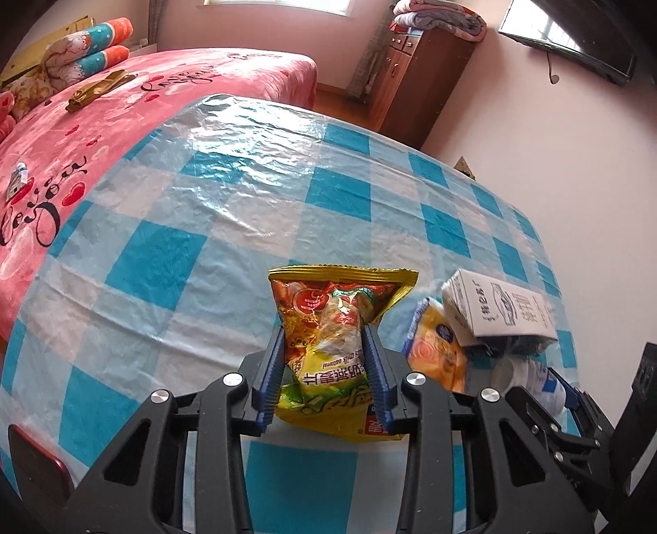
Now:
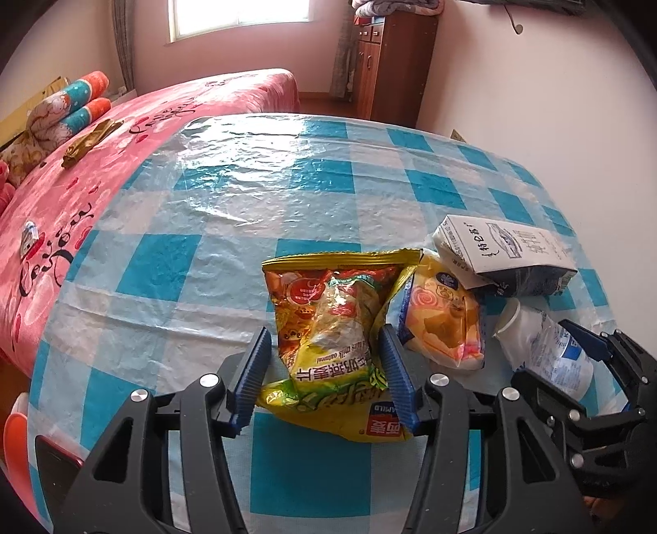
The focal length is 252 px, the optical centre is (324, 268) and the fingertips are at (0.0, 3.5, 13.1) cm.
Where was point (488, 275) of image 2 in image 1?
[483, 338]
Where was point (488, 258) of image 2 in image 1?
[487, 322]
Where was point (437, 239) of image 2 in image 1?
[446, 294]
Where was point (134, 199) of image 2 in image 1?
[135, 173]
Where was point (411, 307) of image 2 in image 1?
[411, 358]
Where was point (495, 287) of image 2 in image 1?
[485, 347]
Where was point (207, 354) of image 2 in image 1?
[204, 376]
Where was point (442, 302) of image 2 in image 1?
[438, 356]
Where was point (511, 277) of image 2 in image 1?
[502, 341]
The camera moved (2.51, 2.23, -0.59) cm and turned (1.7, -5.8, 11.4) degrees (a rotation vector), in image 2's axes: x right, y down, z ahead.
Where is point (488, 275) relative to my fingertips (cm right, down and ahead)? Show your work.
Same point in image 1: (483, 338)
Lens distortion: too large to triangulate
Depth by eye: about 13.0 cm
Right of the camera: about 9.9 cm
Down from the camera: about 0.5 cm
Offset = (right, down, depth) - fingertips = (9.9, 0.5, 13.0) - (0.0, 3.5, 13.1) = (9.9, -3.0, -0.1) cm
Between the fingers? no
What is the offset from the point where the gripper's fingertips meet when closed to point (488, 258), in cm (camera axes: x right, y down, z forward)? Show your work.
Same point in image 1: (487, 322)
Lens distortion: too large to triangulate
Depth by eye: about 13.3 cm
Right of the camera: about 10.2 cm
Down from the camera: about -0.6 cm
Offset = (right, down, depth) - fingertips = (10.2, -0.6, 13.3) - (0.0, 3.5, 13.1) = (10.2, -4.1, 0.2) cm
Between the fingers? no
